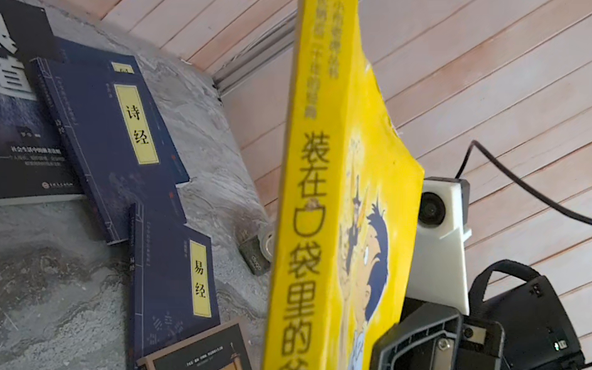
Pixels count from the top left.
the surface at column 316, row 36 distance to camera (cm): 9
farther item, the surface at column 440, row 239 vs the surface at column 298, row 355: surface at column 440, row 239
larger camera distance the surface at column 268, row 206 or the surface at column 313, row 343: surface at column 268, row 206
